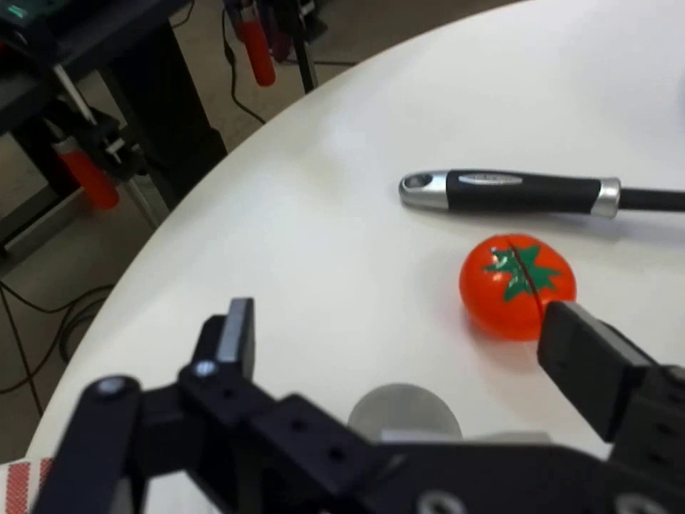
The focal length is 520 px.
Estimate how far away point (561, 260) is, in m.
0.271
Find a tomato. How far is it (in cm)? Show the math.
Position in the image: (514, 291)
Opposite edges: (475, 326), (549, 246)
Size in pixels = sqrt((549 - 475)^2 + (326 - 246)^2) = 109 px
Physical size: about 5.7 cm
Distance = focal length * physical size / size in pixels = 520 * 5.7 / 109 = 27.2 cm
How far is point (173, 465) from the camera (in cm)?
11.4
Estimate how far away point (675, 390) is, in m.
0.110
